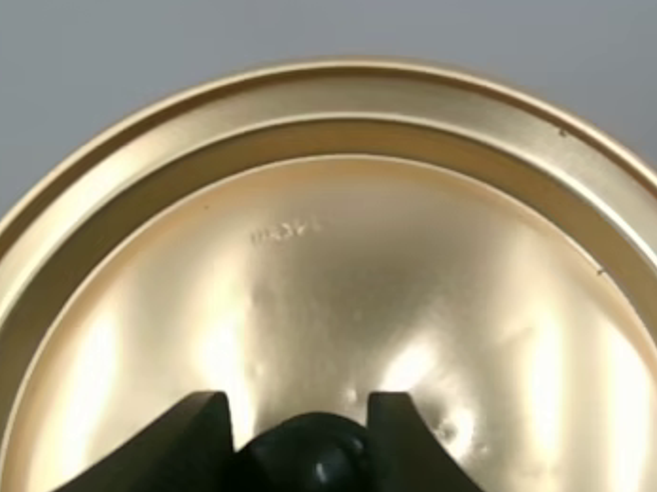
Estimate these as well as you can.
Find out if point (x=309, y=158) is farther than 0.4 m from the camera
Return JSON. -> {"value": false}
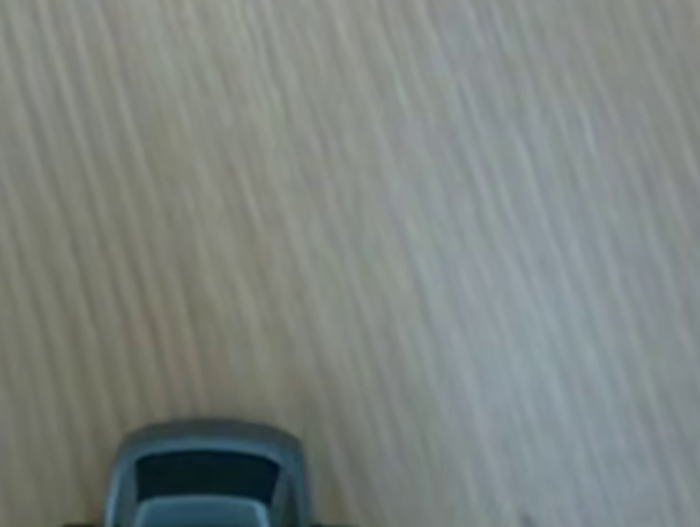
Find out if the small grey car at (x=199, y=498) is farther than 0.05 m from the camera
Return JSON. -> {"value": true}
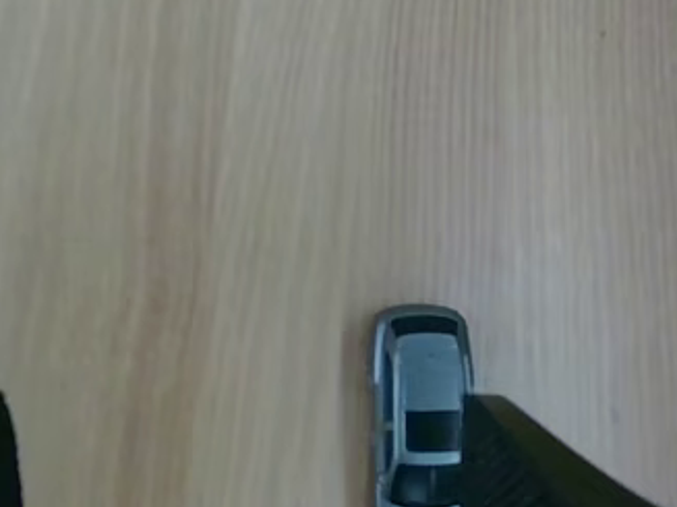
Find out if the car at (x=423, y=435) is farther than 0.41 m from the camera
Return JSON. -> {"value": false}
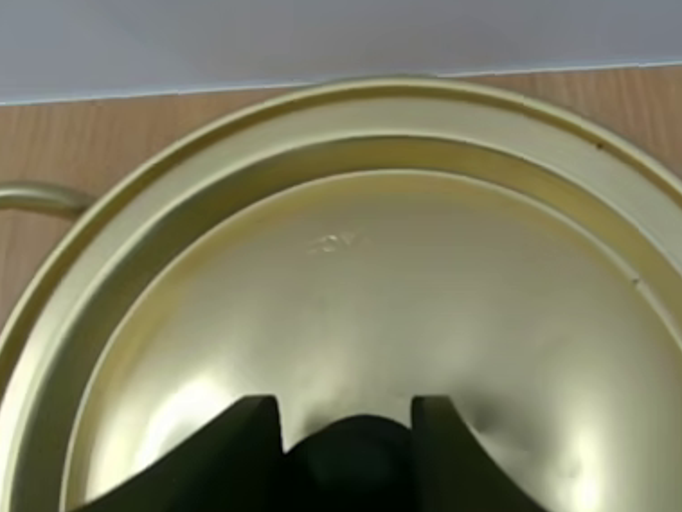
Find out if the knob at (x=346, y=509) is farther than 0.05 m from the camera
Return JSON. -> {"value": true}
